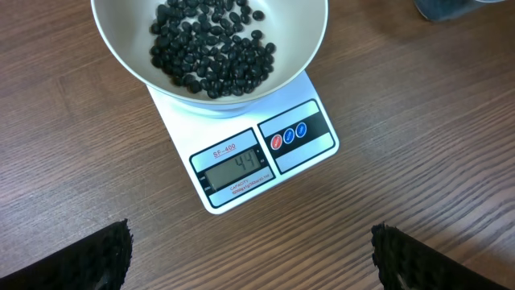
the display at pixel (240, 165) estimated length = 5.0 centimeters.
